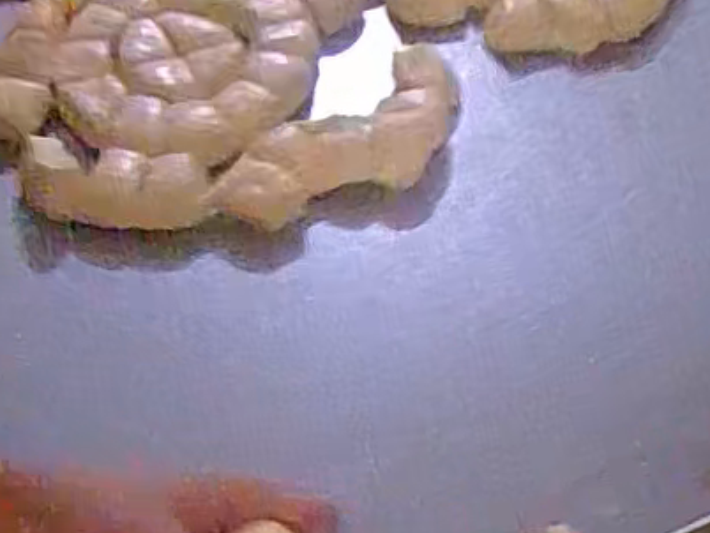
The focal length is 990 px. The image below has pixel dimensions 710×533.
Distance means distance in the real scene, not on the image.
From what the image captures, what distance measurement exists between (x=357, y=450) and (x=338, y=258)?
0.121 meters

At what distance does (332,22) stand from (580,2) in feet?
0.636

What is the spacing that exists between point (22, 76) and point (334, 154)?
0.768ft

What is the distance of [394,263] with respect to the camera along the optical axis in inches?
24.31

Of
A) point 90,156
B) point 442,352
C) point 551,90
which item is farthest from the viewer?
point 551,90

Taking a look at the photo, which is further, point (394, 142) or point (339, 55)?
point (339, 55)

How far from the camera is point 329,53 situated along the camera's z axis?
752 millimetres

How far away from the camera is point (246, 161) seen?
0.652 metres

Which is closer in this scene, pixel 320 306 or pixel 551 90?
pixel 320 306

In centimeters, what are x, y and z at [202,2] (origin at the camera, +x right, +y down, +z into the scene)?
(-11.7, -20.2, 78.4)

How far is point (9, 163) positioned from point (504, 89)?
0.355m

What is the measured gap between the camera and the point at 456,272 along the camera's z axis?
613mm

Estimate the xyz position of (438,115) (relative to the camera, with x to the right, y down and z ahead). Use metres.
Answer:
(0.059, -0.105, 0.697)

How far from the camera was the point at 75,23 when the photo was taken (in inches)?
29.34

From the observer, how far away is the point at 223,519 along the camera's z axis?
14.88 inches

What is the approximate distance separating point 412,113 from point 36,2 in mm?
331

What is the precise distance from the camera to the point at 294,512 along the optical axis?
1.248ft

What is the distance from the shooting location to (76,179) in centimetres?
65.1

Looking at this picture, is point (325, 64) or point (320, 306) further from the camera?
point (325, 64)

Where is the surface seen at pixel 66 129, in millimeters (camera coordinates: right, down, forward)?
(-195, -92, 686)

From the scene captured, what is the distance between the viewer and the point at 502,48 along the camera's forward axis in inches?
30.54

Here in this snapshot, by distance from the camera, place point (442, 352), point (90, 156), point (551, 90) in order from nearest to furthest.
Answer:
point (442, 352) < point (90, 156) < point (551, 90)

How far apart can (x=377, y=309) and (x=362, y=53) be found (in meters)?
0.243
